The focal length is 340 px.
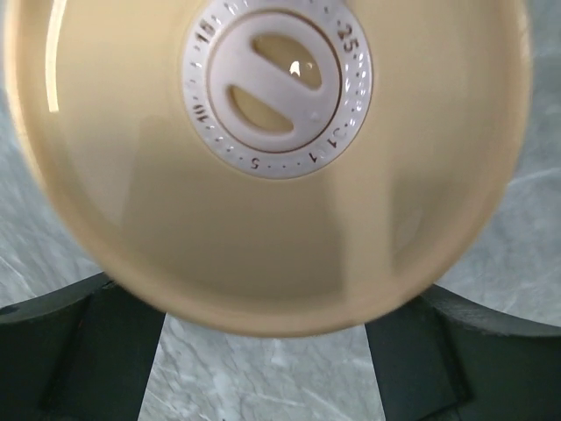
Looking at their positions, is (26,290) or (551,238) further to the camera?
(26,290)

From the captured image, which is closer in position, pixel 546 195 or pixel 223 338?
pixel 546 195

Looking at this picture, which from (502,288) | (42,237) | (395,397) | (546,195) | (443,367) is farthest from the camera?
(42,237)

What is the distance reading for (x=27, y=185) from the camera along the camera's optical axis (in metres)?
0.18

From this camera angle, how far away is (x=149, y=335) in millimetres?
122

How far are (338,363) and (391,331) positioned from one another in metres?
0.10

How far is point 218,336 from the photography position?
20.3 centimetres

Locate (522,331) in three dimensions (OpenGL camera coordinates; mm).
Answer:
(46, -22, -64)

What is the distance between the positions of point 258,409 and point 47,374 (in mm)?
187

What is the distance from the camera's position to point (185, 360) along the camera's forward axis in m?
0.22

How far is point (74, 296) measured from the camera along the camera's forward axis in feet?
0.29

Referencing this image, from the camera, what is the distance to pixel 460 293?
16.8 cm

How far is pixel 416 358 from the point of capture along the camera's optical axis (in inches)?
3.40

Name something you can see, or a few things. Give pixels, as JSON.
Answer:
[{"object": "beige lid", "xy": [264, 158]}]

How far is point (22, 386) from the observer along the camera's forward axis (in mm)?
64

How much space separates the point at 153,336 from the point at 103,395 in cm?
3.5

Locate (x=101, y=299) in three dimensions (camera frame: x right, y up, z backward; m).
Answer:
(-0.047, -0.023, -0.090)
